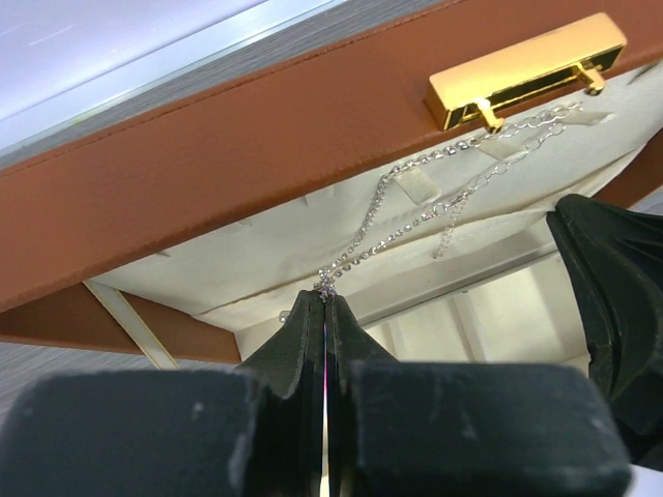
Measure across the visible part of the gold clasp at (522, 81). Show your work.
True span ≈ 3.3 cm
Opposite edges: (433, 115), (626, 43)
Span in pixels = √((626 - 433)² + (115 - 43)²) = 206 px
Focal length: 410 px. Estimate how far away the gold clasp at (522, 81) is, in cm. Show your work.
Distance = focal length · true span / span in pixels = 410 · 3.3 / 206 = 6.6 cm
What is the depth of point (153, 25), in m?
0.29
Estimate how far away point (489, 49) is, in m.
0.07
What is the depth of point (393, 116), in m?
0.07
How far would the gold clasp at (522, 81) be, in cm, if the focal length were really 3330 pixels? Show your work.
Distance = focal length · true span / span in pixels = 3330 · 3.3 / 206 = 53.3 cm
